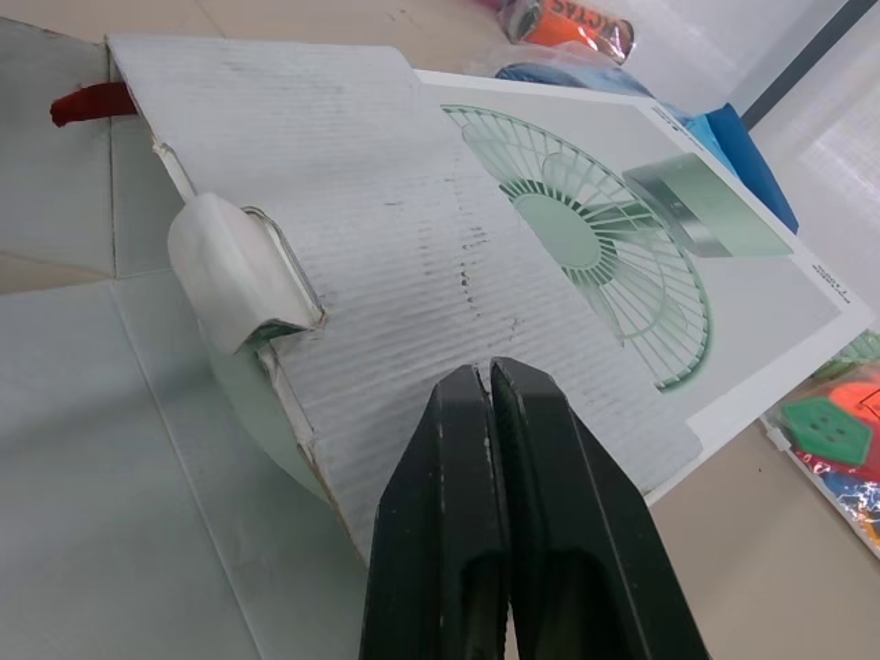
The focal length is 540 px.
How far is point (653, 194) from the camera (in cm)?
19.4
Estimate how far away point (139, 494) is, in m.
0.138
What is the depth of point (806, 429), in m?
0.279
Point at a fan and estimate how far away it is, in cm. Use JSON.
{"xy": [612, 246], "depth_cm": 16.5}
